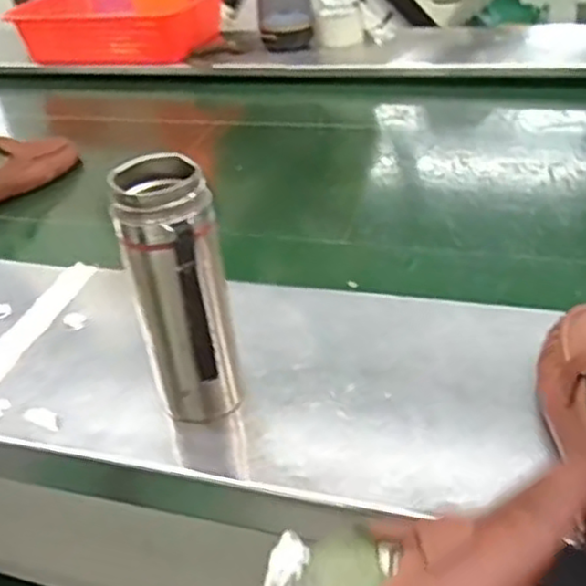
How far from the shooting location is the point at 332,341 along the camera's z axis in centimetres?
64.4

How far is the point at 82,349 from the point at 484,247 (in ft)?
1.49

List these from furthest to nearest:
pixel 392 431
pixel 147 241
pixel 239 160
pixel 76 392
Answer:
1. pixel 239 160
2. pixel 76 392
3. pixel 392 431
4. pixel 147 241

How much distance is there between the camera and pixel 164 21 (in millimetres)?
1476

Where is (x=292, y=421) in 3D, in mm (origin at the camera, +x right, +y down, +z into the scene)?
(0, 101, 570)

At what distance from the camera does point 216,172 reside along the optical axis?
1.61m

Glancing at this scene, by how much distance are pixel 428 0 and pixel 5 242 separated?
1.14 meters

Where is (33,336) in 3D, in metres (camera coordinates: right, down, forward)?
(-0.248, 0.042, 0.695)

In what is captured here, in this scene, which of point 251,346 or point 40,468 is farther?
point 251,346

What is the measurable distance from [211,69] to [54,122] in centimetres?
42.5

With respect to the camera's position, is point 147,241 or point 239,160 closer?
point 147,241

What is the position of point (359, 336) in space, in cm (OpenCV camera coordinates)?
(5.9, 3.9, 64.4)

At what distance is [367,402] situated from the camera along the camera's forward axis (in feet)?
1.89

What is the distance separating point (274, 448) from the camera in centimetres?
55.3

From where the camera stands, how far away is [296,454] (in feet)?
1.78

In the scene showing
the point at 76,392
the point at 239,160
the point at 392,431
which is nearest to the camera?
the point at 392,431

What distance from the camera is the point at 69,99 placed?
1598 mm

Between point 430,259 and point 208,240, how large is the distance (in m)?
0.37

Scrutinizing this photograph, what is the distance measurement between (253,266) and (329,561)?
559mm

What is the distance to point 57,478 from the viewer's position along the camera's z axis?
587 mm

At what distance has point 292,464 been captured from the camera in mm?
536

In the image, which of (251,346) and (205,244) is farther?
(251,346)

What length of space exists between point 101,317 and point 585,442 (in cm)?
46.0
